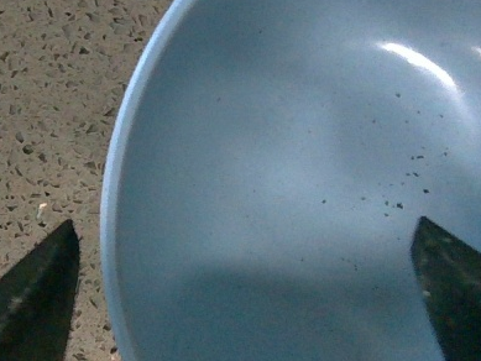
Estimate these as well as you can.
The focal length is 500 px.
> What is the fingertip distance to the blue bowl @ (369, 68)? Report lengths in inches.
Estimated at 2.5 in.
